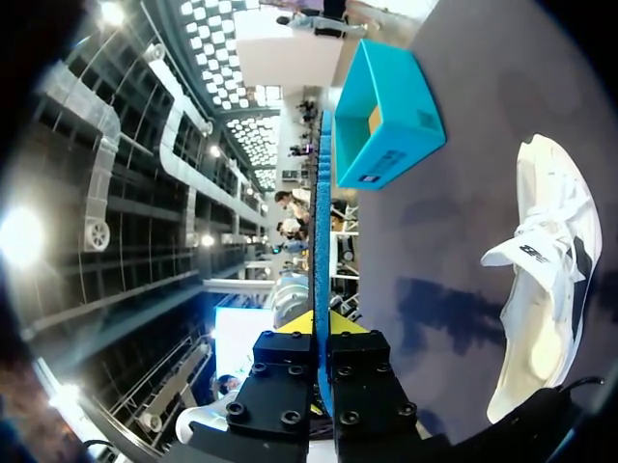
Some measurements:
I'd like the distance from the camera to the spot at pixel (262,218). 7.94 m
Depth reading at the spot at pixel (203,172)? 6.03 m
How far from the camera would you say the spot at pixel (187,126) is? 4.70 m
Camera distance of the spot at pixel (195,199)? 5.71 m
